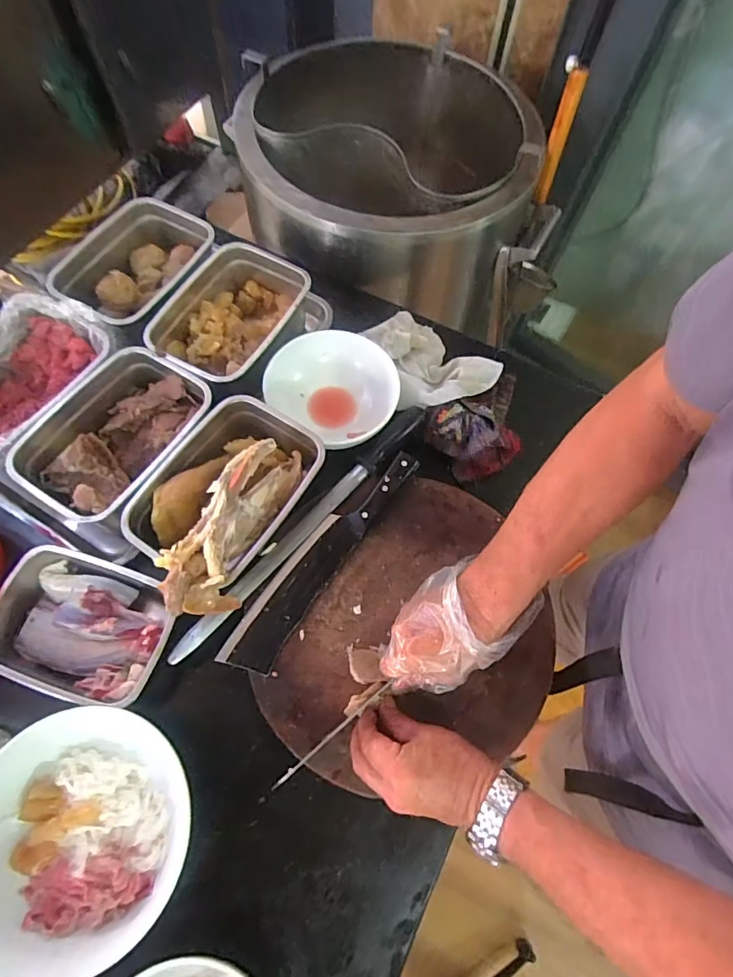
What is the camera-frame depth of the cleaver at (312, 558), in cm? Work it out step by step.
Edges: (401, 451), (241, 670)
Actual span across the view ~ 30.8 cm
Span in the image = sqrt((401 - 241)**2 + (670 - 451)**2) = 271 px
Focal length ~ 480 px
Distance from the camera = focal length * actual span / span in the image = 480 * 30.8 / 271 = 54.6 cm
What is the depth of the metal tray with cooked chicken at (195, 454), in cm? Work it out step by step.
Edges: (270, 410), (152, 563)
Actual span across the view ~ 21.8 cm
Span in the image = sqrt((270 - 152)**2 + (563 - 410)**2) = 193 px
Distance from the camera = focal length * actual span / span in the image = 480 * 21.8 / 193 = 54.2 cm
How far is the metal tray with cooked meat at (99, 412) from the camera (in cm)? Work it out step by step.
Edges: (173, 365), (45, 509)
Actual span across the view ~ 23.2 cm
Span in the image = sqrt((173 - 45)**2 + (509 - 365)**2) = 193 px
Distance from the camera = focal length * actual span / span in the image = 480 * 23.2 / 193 = 57.7 cm
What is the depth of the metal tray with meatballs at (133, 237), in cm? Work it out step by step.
Edges: (46, 287), (213, 230)
Actual span across the view ~ 25.2 cm
Span in the image = sqrt((213 - 46)**2 + (287 - 230)**2) = 176 px
Distance from the camera = focal length * actual span / span in the image = 480 * 25.2 / 176 = 68.7 cm
